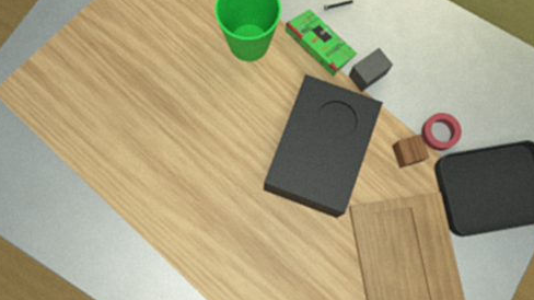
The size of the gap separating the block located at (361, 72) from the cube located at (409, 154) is 0.086 m.
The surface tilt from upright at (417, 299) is 90 deg.
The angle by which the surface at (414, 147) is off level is 0 deg.
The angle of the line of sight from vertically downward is 12 deg.
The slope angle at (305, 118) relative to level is 0 deg.
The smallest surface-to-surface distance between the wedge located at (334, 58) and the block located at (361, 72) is 0.014 m.
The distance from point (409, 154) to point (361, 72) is 0.126 m.
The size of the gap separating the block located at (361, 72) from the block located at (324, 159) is 0.028 m.
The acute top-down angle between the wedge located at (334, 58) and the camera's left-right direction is 46 deg.
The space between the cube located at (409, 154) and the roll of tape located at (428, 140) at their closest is 0.012 m.
